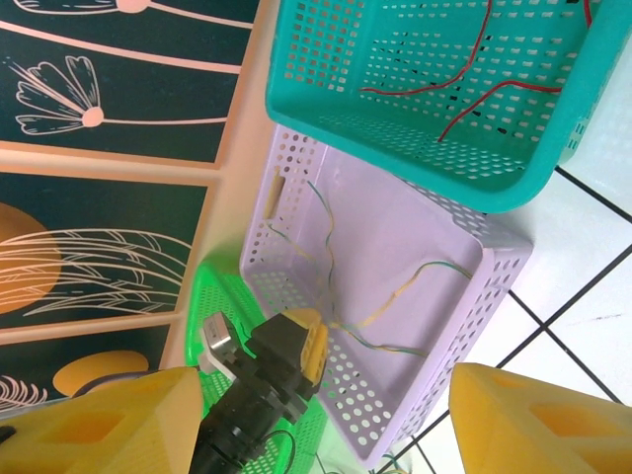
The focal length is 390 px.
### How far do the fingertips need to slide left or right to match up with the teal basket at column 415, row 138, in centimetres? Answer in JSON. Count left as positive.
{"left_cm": -8.7}

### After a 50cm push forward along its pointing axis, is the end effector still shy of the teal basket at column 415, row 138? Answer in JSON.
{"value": false}

